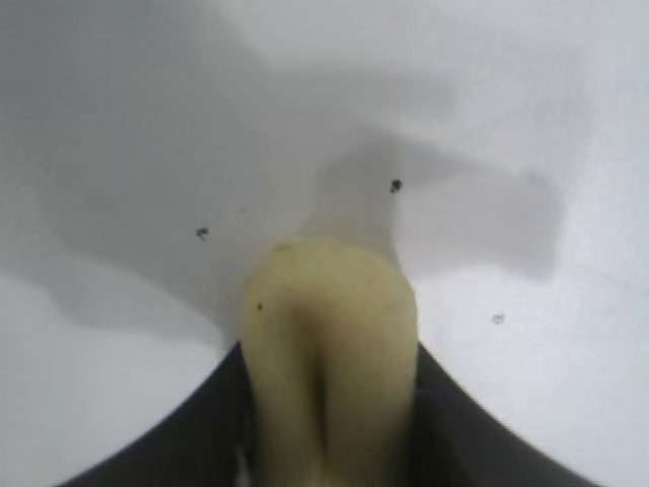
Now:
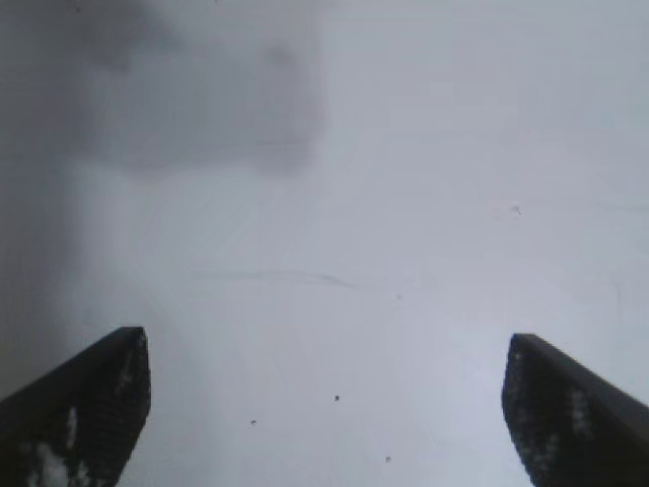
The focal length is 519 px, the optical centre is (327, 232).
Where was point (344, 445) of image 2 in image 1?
[398, 243]
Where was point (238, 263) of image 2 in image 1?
out of view
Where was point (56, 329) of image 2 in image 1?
out of view
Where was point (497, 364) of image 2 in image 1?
out of view
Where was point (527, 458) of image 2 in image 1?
on the gripper
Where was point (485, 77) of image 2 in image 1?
out of view
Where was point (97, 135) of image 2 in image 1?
out of view
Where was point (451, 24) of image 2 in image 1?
out of view
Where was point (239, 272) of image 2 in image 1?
out of view
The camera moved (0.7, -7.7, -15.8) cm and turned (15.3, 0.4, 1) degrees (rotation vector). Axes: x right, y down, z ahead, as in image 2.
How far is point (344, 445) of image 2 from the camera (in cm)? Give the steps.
Match in image 1: (398, 243)
Lens distortion: small
Corrected for the turn = (398, 243) rotated by (-15.3, -0.4, -1) degrees = (399, 384)
Disparity in y = 384 − 445 = -61 px
Pixels from centre = 384 − 232 = 152 px
Depth = (focal length × move down − pixels from centre × move ahead) ÷ disparity = (519 × (-7.7) − 152 × (-15.8)) ÷ (-61) = (-3996.3 − (-2401.6)) ÷ (-61) = -1594.7 ÷ (-61) = 26.1 cm
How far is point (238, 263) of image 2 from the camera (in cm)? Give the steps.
Match in image 1: out of view, so can't triangulate
Estimated depth ≈ 26.7 cm
